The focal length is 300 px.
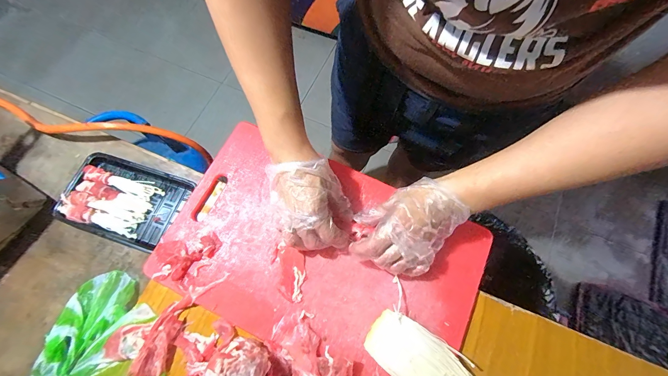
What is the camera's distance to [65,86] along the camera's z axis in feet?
4.052

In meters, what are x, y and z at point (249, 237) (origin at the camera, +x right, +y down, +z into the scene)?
(-0.124, 0.073, 0.439)

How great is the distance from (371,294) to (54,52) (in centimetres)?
172.7

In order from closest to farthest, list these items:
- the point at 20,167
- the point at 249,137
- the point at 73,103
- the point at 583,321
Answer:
the point at 249,137
the point at 20,167
the point at 583,321
the point at 73,103

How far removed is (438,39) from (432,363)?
14.15 inches

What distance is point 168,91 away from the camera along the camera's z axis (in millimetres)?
1346

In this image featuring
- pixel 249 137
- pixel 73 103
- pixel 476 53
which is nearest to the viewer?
pixel 476 53

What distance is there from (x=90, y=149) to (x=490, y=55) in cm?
67.0

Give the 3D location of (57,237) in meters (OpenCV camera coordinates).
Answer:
(-0.468, 0.084, 0.508)

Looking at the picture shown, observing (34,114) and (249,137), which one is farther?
(34,114)

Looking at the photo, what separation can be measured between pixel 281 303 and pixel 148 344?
17.3 centimetres

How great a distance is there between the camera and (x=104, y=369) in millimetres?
386

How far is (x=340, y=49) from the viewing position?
0.515m

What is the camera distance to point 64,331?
44.1cm

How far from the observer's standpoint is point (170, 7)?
155.7 centimetres

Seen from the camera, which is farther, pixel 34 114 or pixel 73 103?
pixel 73 103

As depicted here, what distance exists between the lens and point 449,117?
0.454 m

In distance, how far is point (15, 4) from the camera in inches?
55.39

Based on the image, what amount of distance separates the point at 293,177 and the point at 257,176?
0.122m

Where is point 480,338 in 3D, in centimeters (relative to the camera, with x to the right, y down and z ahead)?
(19.9, 20.4, 40.8)

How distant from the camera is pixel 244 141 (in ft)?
1.600

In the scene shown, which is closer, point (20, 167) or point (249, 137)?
point (249, 137)

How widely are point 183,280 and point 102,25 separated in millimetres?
1724
